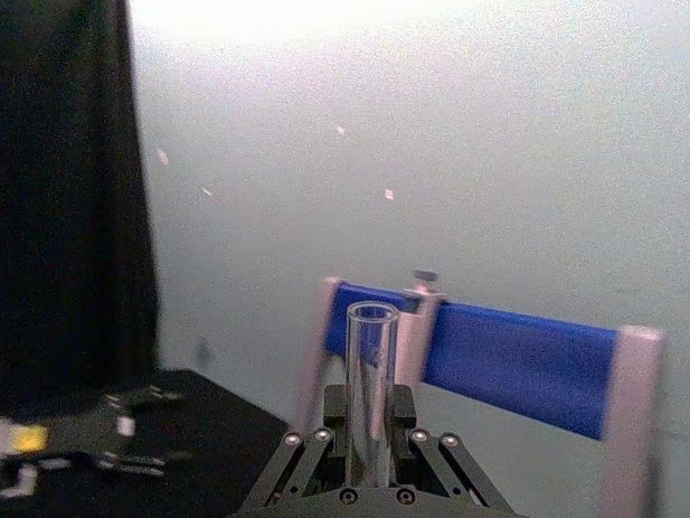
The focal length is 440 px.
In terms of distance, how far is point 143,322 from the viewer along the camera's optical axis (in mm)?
1001

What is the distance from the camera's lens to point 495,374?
31.9 cm

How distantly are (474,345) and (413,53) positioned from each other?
329 millimetres

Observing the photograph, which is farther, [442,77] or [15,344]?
[15,344]

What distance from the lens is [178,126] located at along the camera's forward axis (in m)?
0.879

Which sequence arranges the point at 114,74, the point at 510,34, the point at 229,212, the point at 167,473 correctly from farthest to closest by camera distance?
the point at 114,74 > the point at 229,212 > the point at 167,473 > the point at 510,34

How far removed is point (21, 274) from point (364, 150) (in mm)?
741

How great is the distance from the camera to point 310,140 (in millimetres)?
611

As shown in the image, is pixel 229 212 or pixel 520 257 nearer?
pixel 520 257

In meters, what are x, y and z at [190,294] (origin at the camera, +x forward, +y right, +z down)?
(0.905, -0.317, 0.074)

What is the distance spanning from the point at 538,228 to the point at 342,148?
27.1cm

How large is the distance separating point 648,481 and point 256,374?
60.8cm

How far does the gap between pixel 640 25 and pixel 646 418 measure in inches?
11.50

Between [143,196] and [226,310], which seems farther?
[143,196]

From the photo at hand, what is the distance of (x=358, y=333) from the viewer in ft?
0.448

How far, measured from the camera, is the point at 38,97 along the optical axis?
855 millimetres

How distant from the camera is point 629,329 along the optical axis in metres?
0.264

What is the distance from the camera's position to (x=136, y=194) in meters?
0.979

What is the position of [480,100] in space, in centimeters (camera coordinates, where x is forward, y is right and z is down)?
(43.2, 13.4, -15.7)

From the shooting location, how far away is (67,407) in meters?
0.756

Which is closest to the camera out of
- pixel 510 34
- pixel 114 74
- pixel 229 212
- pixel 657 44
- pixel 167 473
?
pixel 657 44

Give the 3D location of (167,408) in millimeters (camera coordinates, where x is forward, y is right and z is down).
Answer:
(749, -303, 256)

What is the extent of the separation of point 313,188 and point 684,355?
17.73 inches
